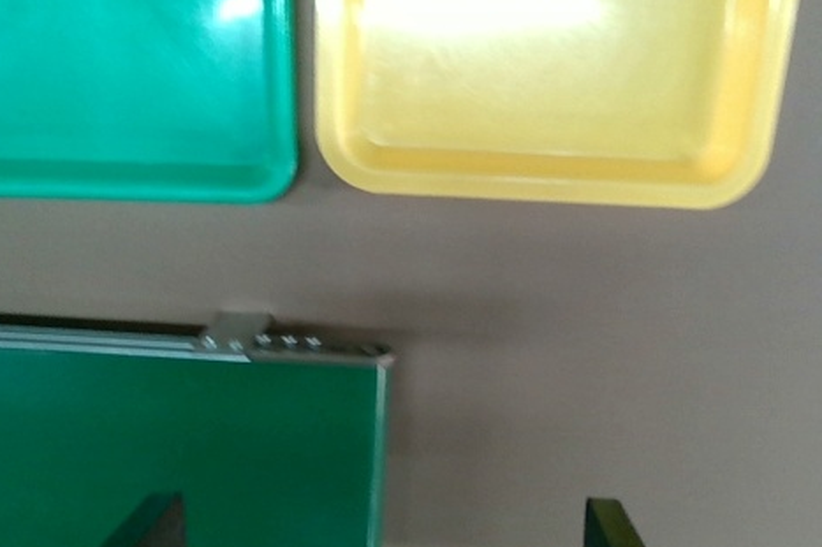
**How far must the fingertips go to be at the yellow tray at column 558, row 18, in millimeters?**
327 millimetres.

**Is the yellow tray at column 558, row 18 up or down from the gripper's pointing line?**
Up.

